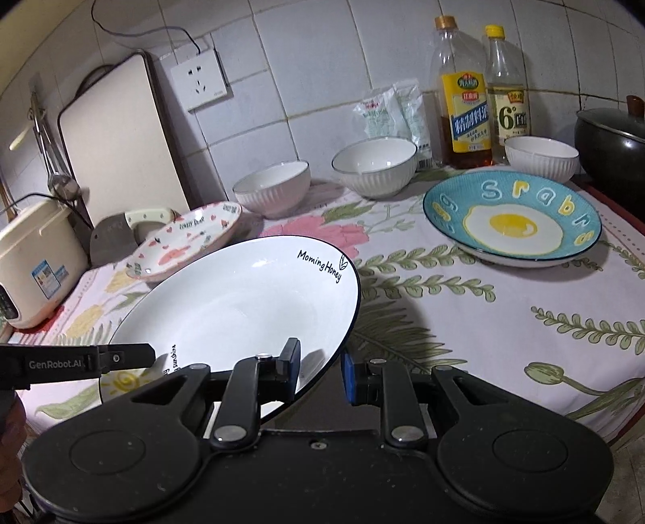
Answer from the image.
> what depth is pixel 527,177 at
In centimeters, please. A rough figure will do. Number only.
30
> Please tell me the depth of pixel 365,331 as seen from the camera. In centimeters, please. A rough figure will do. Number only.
22
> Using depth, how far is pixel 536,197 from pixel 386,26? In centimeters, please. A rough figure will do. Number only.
34
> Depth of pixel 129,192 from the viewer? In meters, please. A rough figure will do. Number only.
0.47
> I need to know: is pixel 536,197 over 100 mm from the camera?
Yes.
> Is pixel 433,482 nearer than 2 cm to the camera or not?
No.
